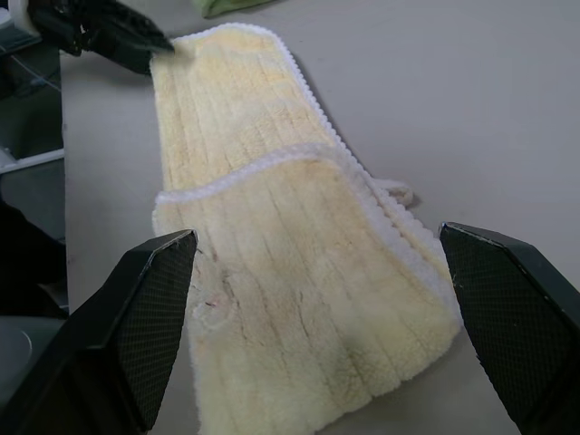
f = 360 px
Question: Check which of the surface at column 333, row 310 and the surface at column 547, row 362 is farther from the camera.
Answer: the surface at column 333, row 310

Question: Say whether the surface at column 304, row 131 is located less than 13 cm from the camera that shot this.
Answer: no

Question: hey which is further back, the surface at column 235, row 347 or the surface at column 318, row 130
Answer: the surface at column 318, row 130

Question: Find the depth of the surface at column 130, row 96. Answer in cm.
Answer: 33 cm

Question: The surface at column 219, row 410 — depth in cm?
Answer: 15 cm

